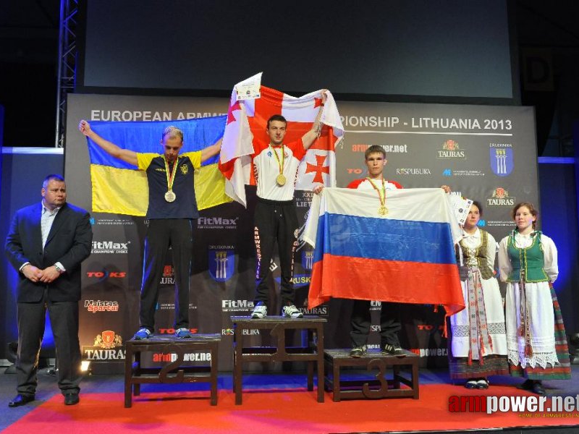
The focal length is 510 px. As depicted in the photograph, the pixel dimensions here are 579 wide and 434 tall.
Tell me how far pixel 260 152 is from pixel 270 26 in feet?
6.65

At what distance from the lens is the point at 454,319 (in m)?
4.16

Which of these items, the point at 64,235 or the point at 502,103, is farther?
the point at 502,103

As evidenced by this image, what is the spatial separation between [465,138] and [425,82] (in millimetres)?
812

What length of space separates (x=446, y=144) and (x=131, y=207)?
322cm

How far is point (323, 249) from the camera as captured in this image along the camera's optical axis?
3.92 meters

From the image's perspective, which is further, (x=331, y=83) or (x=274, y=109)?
(x=331, y=83)

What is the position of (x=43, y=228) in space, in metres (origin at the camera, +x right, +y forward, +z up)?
(-1.80, 3.69, -0.09)

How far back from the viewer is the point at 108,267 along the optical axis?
190 inches

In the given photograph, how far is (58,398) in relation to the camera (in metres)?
3.76

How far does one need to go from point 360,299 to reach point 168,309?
77.4 inches

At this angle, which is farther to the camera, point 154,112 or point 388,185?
point 154,112

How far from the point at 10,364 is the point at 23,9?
4884 millimetres

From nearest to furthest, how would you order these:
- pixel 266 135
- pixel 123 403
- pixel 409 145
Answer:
pixel 123 403 < pixel 266 135 < pixel 409 145

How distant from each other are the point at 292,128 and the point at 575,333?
144 inches

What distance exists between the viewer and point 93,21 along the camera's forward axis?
17.5 feet

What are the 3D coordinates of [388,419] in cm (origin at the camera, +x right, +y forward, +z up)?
(62, 322, -127)

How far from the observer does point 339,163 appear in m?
5.19

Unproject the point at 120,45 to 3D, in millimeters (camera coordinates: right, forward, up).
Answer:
(-1780, 5342, 1810)

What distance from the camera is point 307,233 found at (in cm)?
408

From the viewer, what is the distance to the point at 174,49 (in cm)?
542

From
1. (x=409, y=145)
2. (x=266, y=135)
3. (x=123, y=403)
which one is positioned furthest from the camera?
(x=409, y=145)

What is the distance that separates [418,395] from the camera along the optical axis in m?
3.79
